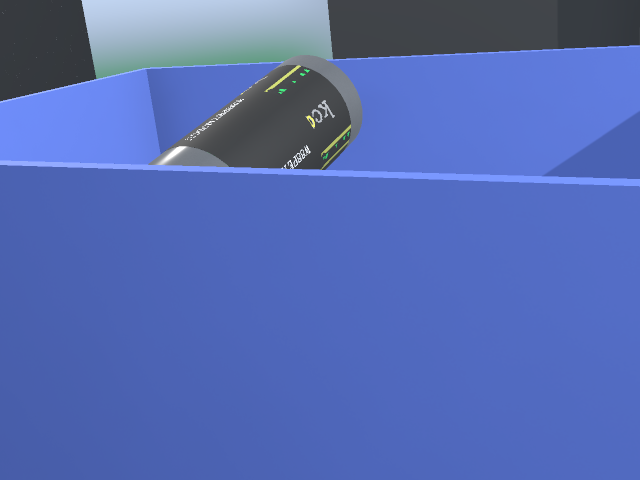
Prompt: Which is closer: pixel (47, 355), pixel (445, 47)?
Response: Pixel (47, 355) is closer.

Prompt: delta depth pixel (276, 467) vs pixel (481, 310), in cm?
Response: Roughly 5.4 cm.

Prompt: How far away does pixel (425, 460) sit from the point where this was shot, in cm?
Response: I'd estimate 22.8 cm.

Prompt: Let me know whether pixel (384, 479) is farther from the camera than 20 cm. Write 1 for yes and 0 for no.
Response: 1

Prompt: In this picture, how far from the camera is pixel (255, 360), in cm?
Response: I'd say 24.7 cm.

